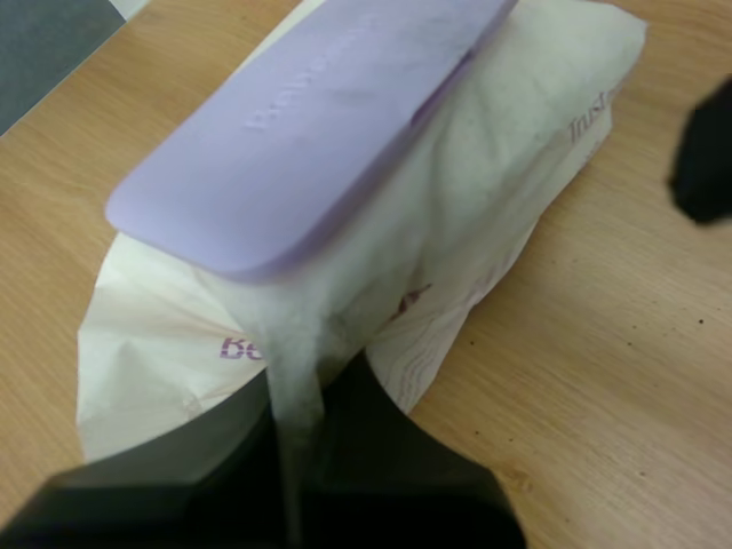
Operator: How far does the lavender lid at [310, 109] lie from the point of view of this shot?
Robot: 10.9 cm.
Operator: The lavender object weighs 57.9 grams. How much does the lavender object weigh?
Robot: The lavender object weighs 57.9 grams.
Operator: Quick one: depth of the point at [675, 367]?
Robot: 14.9 cm.
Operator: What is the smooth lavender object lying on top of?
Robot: A crinkled white wrapper
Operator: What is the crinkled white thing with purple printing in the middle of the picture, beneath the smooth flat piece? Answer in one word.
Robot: Wrapper
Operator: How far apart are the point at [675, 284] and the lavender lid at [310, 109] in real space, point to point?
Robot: 14.2 cm.
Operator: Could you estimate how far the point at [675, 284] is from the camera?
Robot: 16.0 cm.
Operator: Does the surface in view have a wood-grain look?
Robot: Yes, the surface has a wood-grain look.
